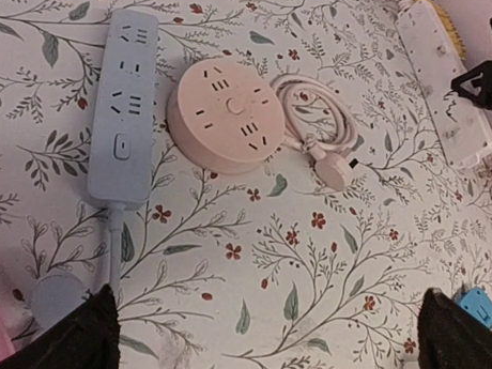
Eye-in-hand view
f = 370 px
- Whether the socket @ (x=119, y=169) is to the gripper's right.
- No
- gripper pushed 9.4 centimetres where it points... still short of the socket @ (x=119, y=169)?
- Yes
